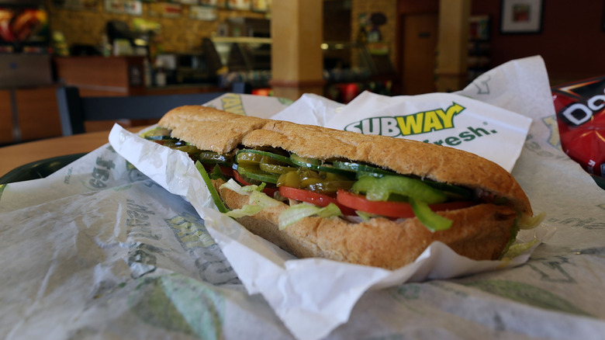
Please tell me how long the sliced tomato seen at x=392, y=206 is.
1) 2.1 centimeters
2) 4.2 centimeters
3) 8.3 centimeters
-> 3
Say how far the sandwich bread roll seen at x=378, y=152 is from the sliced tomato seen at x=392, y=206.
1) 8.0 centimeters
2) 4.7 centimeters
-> 2
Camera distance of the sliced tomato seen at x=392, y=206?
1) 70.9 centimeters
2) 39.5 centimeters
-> 2
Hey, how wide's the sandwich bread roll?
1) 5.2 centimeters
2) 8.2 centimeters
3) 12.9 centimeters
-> 2
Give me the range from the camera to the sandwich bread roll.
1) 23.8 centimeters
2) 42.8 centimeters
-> 2
